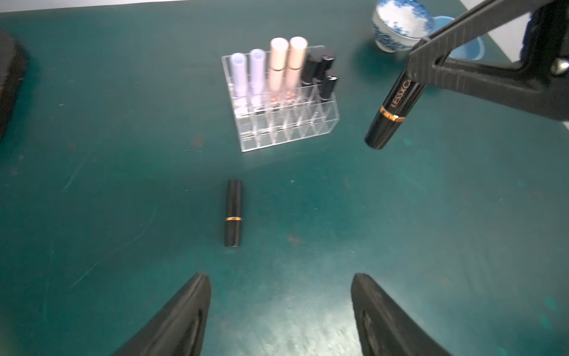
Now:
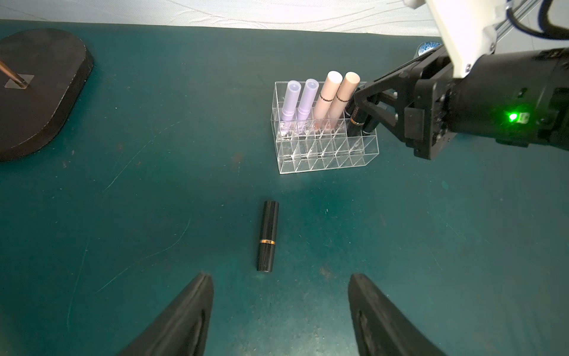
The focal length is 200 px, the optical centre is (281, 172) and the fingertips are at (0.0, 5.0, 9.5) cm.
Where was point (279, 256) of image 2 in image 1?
[246, 230]
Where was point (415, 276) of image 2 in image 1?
[378, 231]
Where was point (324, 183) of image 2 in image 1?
[289, 155]
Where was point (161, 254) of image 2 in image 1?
[129, 245]
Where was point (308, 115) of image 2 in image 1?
[262, 88]
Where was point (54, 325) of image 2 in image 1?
[32, 324]
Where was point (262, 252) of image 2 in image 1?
[228, 229]
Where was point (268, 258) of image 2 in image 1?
[235, 234]
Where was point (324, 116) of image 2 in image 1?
[280, 87]
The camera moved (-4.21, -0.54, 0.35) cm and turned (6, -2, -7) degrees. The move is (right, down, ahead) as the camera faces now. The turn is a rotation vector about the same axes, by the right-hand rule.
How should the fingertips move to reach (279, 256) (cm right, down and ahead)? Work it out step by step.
Match in image 1: (246, 230)
Lens distortion: small
Corrected for the turn = (246, 230) rotated by (-6, 2, 7) degrees = (244, 249)
Parallax in x = 244 - 279 = -35 px
Pixels from centre = 244 - 281 = -37 px
Depth = (focal length * move right - pixels from centre * move ahead) / parallax = (200 * (-4.21) - (-37) * 0.35) / (-35) = (-842 - (-12.95)) / (-35) = -829.05 / (-35) = 23.7 cm
Right of the camera ~ -0.3 cm
Down from the camera ~ 9.3 cm
From the fingertips = (right, down, depth) - fingertips = (-0.3, 9.3, 23.7) - (0.0, 5.0, 9.5) = (-0.3, 4.3, 14.2) cm
Between the fingers? no
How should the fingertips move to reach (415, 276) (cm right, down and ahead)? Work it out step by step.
Match in image 1: (378, 231)
Lens distortion: small
Corrected for the turn = (378, 231) rotated by (-6, 2, 7) degrees = (381, 269)
Parallax in x = 381 - 415 = -34 px
Pixels from centre = 381 - 281 = 100 px
Depth = (focal length * move right - pixels from centre * move ahead) / parallax = (200 * (-4.21) - 100 * 0.35) / (-34) = (-842 - 35) / (-34) = -877 / (-34) = 25.8 cm
Right of the camera ~ 17.4 cm
Down from the camera ~ 12.5 cm
From the fingertips = (right, down, depth) - fingertips = (17.4, 12.5, 25.8) - (0.0, 5.0, 9.5) = (17.4, 7.5, 16.3) cm
Between the fingers? no
